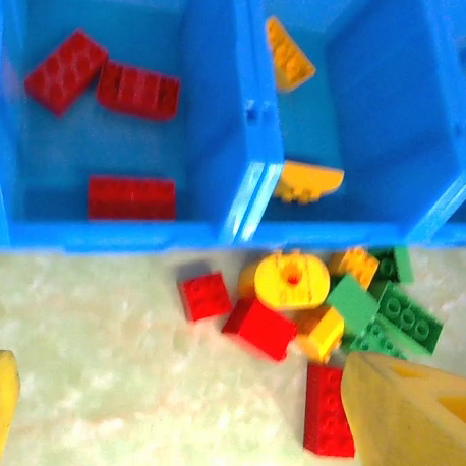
In reality, the red lego located at <71, 66> is 0.035 m wide.
The span of the red lego located at <71, 66> along its longest direction is 0.066 m.
